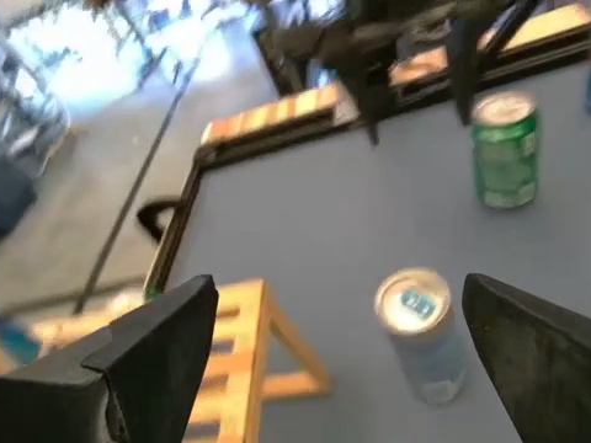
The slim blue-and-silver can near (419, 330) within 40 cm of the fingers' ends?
Yes

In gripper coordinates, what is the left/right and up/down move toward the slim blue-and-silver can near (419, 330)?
6.9 cm right, 10.5 cm down

